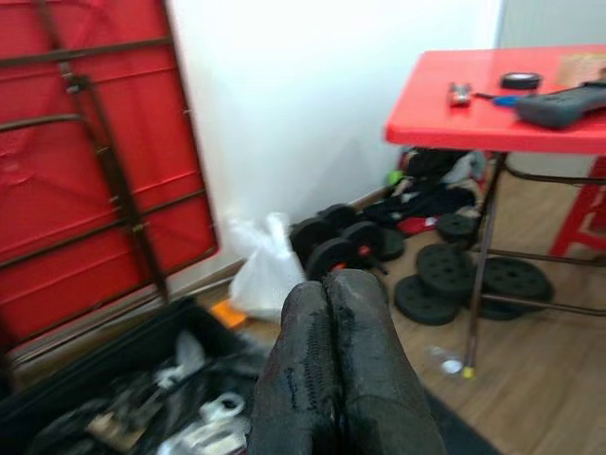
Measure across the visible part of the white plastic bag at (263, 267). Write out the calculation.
True size ~ 18.7 cm
Opposite edges: (242, 268), (300, 267)
Apparent size = sqrt((300 - 242)**2 + (268 - 267)**2) = 58 px
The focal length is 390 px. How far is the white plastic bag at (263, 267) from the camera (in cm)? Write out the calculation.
Distance from the camera = focal length * true size / apparent size = 390 * 18.7 / 58 = 125.7 cm
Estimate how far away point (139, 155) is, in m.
0.995
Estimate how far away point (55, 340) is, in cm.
101.5
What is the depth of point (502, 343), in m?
1.109
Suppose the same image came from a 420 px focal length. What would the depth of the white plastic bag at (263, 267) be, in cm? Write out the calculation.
Distance from the camera = focal length * true size / apparent size = 420 * 18.7 / 58 = 135.4 cm
